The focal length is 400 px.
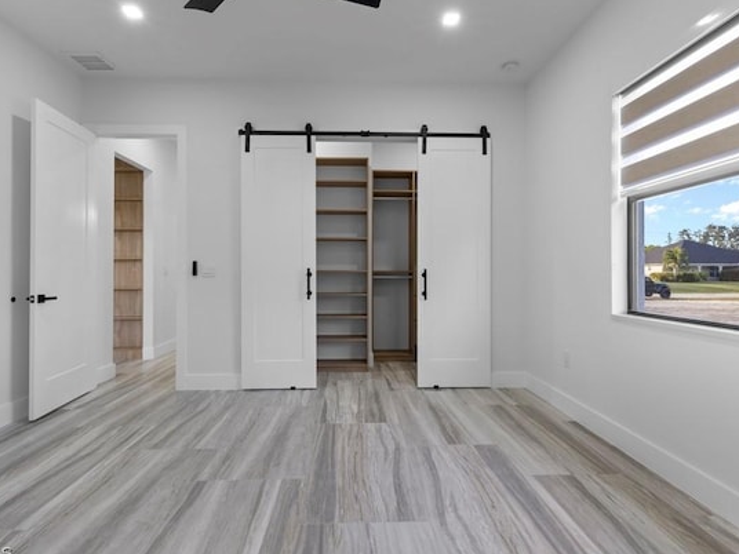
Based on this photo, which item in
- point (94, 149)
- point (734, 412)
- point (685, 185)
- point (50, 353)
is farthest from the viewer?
point (94, 149)

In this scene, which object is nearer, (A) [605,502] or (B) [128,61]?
(A) [605,502]

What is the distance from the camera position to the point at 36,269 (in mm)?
2825

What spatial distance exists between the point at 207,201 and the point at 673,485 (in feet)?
12.6

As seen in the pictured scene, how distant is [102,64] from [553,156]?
12.7ft

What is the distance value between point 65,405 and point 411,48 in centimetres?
399

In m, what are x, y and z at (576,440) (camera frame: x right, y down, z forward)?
(1.30, 1.03, 2.57)

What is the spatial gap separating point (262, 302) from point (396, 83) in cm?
239

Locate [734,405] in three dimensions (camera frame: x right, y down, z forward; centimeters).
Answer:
(156, 55, 177)

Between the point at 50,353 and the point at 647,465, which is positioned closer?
the point at 647,465

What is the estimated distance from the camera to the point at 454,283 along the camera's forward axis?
378cm

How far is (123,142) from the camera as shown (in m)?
4.29

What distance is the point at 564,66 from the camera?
317 centimetres

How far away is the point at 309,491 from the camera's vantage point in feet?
6.35

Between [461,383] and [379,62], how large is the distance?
2.93 m

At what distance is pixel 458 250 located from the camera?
149 inches

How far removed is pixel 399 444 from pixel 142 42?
3485 mm

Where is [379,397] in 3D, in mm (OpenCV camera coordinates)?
(85, 1038, 3461)

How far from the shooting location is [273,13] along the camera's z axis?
2738 millimetres

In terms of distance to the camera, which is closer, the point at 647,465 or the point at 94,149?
the point at 647,465

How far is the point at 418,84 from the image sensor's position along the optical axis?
3780 mm

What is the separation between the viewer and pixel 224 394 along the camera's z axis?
3515 millimetres

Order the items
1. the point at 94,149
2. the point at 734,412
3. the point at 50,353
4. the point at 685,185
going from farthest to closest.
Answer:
the point at 94,149
the point at 50,353
the point at 685,185
the point at 734,412
